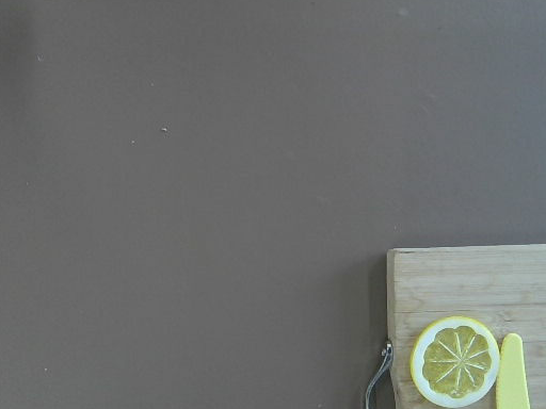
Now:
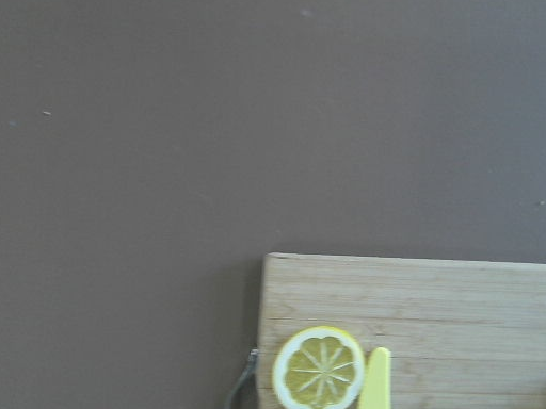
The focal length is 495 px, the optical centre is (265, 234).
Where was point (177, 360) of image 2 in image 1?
[312, 361]
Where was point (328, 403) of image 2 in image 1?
[468, 391]
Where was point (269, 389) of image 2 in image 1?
[407, 381]
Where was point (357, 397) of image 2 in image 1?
[495, 384]
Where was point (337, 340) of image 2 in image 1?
[470, 329]
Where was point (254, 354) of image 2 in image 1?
[388, 348]
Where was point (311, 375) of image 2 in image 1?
[449, 365]
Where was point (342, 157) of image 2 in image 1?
[453, 152]
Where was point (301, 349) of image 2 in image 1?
[436, 341]
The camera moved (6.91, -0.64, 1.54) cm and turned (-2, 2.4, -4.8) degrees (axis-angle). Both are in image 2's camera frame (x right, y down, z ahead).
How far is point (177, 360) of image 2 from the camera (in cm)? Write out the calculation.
In image 1: (312, 361)
Lens distortion: small
With the camera's turn undone = (312, 361) rotated by (2, -2.4, 4.8) degrees = (281, 345)
Disparity in x = 281 - 177 = 104 px
Pixels from centre = 281 - 265 = 16 px
Depth = (focal length * move right - pixels from centre * move ahead) / disparity = (495 * 6.91 - 16 * 1.54) / 104 = (3420.45 - 24.64) / 104 = 3395.81 / 104 = 32.7 cm
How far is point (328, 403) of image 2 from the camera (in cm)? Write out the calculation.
In image 1: (468, 391)
Lens distortion: small
With the camera's turn undone = (468, 391) rotated by (2, -2.4, 4.8) degrees = (429, 385)
Disparity in x = 429 - 328 = 101 px
Pixels from centre = 429 - 265 = 164 px
Depth = (focal length * move right - pixels from centre * move ahead) / disparity = (495 * 6.91 - 164 * 1.54) / 101 = (3420.45 - 252.56) / 101 = 3167.89 / 101 = 31.4 cm
